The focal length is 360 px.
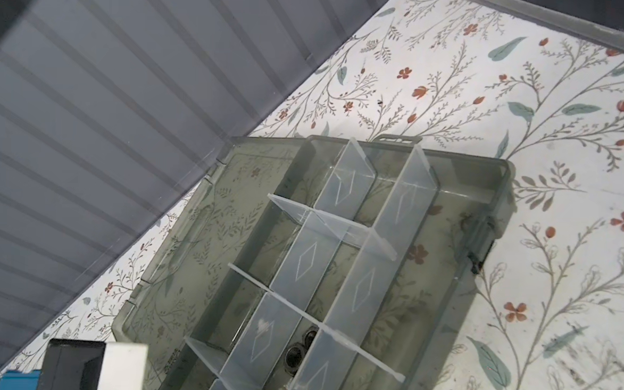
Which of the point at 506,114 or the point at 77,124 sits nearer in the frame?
the point at 506,114

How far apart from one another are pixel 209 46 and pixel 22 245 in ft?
1.370

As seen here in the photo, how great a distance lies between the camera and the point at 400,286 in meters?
0.290

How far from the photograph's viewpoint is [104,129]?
0.499 m

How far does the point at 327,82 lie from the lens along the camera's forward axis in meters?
0.496

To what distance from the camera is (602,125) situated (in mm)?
271

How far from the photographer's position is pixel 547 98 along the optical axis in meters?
0.306

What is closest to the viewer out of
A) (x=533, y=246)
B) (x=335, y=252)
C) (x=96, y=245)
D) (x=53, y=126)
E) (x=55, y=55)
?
(x=533, y=246)

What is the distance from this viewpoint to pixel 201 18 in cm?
47.0

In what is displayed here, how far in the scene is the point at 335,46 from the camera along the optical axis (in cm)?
55.2

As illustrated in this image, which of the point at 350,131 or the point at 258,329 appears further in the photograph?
the point at 350,131

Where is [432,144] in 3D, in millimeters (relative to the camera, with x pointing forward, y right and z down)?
(347, 113, -43)

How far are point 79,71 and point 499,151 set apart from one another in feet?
1.585

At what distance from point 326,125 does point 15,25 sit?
368mm

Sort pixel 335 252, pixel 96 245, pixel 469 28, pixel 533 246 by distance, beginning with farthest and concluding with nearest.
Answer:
pixel 96 245
pixel 469 28
pixel 335 252
pixel 533 246

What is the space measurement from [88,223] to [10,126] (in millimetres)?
170

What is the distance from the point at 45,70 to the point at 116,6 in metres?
0.115

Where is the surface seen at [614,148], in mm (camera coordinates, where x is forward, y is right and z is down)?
(259, 209, -29)

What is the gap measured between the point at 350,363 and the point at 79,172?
0.473m

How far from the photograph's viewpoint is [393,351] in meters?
0.263

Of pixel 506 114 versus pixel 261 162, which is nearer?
pixel 506 114

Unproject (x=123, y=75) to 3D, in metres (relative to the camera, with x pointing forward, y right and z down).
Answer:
(0.473, -0.247, -0.144)

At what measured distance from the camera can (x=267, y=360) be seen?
0.294 meters
